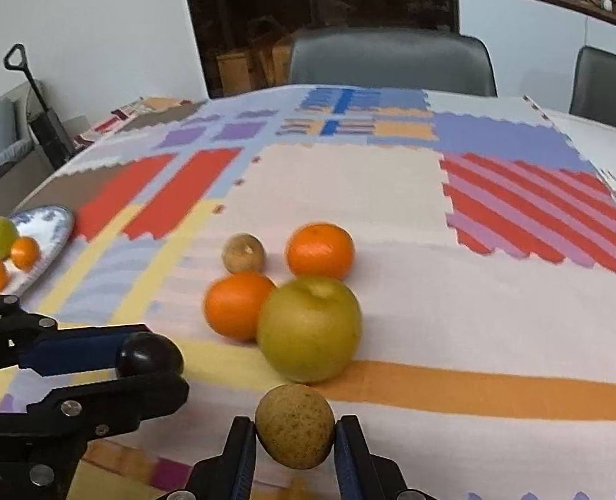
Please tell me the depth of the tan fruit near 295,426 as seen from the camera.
10.1 centimetres

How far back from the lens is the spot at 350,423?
10.7 centimetres

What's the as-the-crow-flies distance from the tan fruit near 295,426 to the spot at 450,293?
14.9 centimetres

